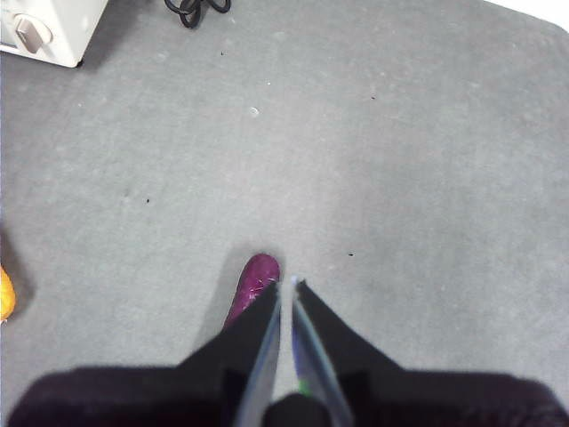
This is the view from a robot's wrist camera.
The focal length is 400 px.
* **the purple sweet potato at column 251, row 285 or pixel column 96, row 26 farther away:** Pixel column 96, row 26.
* **camera-to-pixel column 28, row 197 distance:** 17.3 inches.
* **pixel column 293, row 227 distance from viewpoint:** 19.4 inches.
* **pixel column 192, row 52 depth estimate:** 21.9 inches.
* **camera-to-pixel column 297, row 189 distance:** 20.2 inches.
* **pixel column 228, row 244 depth from viewpoint:** 18.5 inches.
* **pixel column 71, row 227 depth (from camera):** 17.2 inches.
